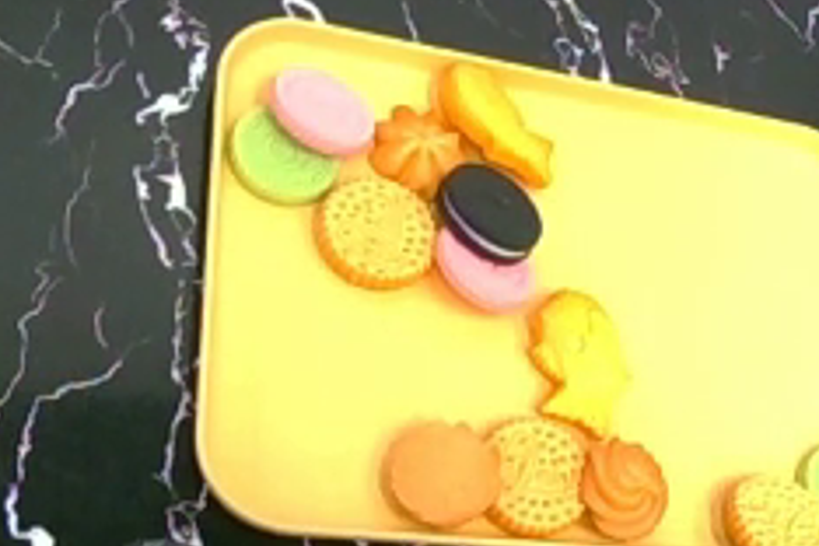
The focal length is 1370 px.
If you removed whichever of the black cookie @ (484, 208) or the green cookie @ (267, 155) is further right in the image, which would remain?
=> the green cookie
If the black cookie @ (484, 208) were in the middle of the frame, which direction, right or left, would the camera turn to put the green cookie @ (267, 155) there instead?
=> left
